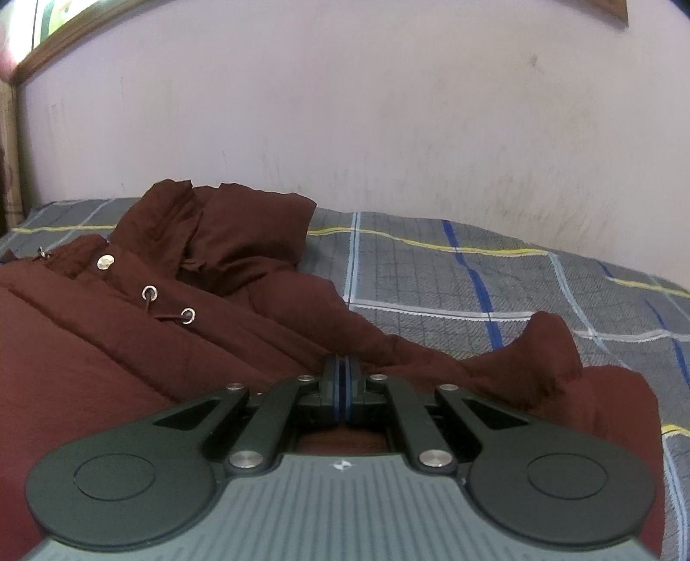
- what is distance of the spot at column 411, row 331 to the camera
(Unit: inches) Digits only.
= 8
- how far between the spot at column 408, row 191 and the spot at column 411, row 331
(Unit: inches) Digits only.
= 9
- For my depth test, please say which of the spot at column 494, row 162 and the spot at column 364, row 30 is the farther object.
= spot at column 494, row 162
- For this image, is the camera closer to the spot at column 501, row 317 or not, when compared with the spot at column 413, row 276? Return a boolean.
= true
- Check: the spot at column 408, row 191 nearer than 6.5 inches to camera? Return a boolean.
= false
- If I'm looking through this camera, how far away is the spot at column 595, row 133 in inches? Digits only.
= 11
